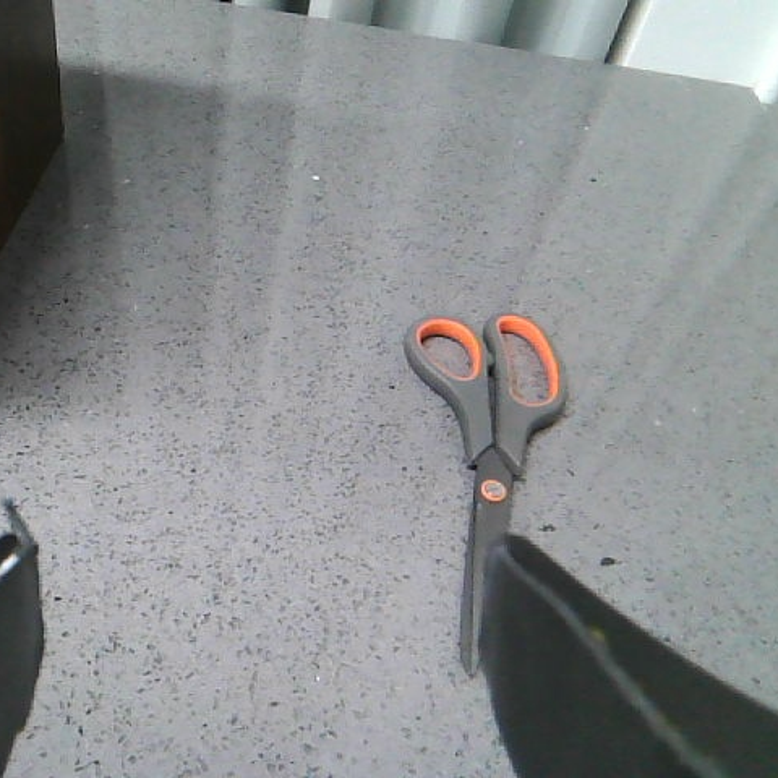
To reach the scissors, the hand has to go right.
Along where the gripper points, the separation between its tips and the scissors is 23.6 cm.
